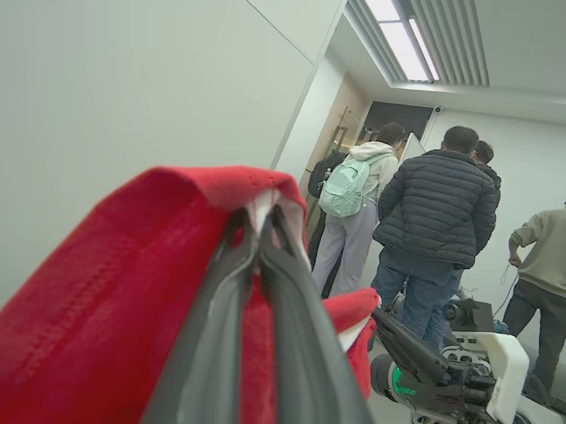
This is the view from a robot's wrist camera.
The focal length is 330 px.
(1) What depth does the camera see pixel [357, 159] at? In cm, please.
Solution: About 201.4 centimetres
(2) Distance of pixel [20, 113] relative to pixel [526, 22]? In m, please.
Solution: About 2.961 metres
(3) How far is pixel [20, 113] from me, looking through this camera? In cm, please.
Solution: About 55.0 centimetres
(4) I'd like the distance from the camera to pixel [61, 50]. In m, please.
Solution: About 0.560 metres
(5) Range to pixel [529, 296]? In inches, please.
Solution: About 87.1 inches
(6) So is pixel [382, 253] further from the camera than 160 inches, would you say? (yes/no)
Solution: No
